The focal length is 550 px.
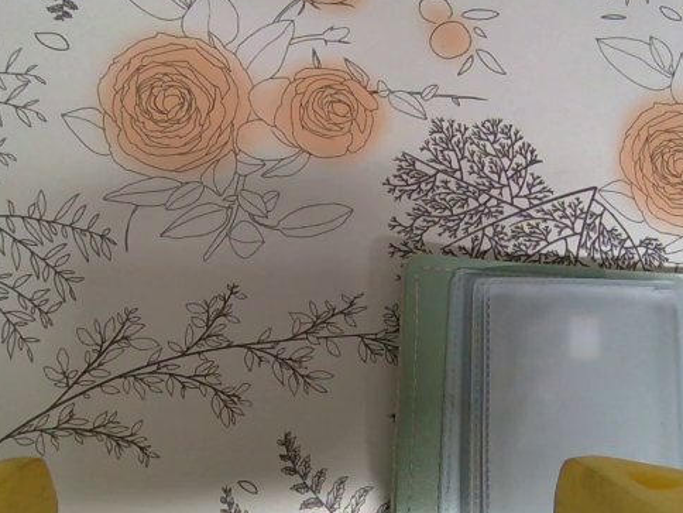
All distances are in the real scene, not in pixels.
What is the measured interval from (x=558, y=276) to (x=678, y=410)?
0.149 feet

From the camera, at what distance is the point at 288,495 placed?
5.33 inches

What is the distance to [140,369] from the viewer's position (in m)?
0.14

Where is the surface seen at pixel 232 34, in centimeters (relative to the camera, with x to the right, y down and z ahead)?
(-3.0, -6.1, 15.2)

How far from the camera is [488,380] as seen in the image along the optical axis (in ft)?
0.47

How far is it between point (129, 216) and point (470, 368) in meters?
0.10

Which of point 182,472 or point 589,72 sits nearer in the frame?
point 182,472

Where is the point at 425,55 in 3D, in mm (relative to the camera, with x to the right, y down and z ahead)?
(24, -57, 160)

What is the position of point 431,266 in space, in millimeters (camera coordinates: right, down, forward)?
(23, 3, 146)

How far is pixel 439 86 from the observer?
159 millimetres

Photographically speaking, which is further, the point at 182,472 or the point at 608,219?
the point at 608,219

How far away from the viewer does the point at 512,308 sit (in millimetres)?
147

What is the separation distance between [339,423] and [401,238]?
0.05 metres

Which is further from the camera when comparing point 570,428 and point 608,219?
point 608,219

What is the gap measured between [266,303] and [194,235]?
2.6cm

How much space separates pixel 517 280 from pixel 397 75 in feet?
0.22

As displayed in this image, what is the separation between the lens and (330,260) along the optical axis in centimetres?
14.6

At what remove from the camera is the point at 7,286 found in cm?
13.3

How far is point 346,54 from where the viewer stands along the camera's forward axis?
156 mm

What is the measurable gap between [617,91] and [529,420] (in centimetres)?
10.1

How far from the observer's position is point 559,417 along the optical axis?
0.14 m
